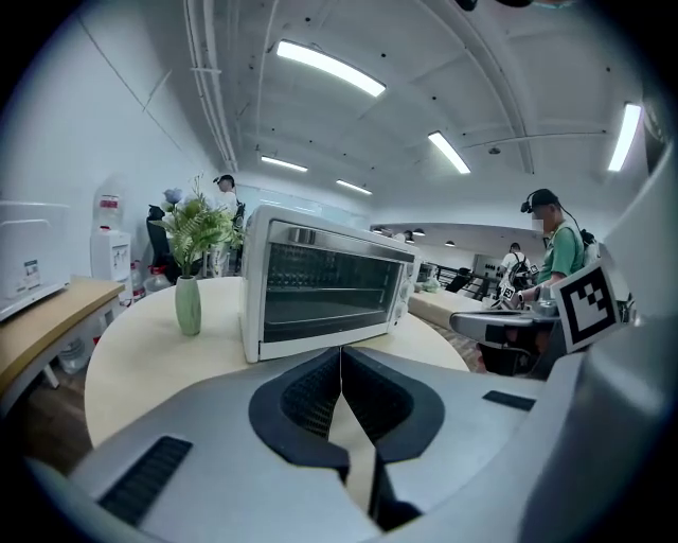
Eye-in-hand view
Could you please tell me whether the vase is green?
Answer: Yes, the vase is light green.
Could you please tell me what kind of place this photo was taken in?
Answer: It was taken in a large indoor workspace with white walls and long ceiling lights.
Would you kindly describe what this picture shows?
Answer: A gripper with dark jaws faces a white toaster oven and a vase of flowers on a round table, with people working in the background.
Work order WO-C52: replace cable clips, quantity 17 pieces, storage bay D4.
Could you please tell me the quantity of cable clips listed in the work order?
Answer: 17 pieces
Taking depth into account, what's the distance between the oven near (x=323, y=298) and the spot at (x=353, y=318)?
Answer: ~0.10 m
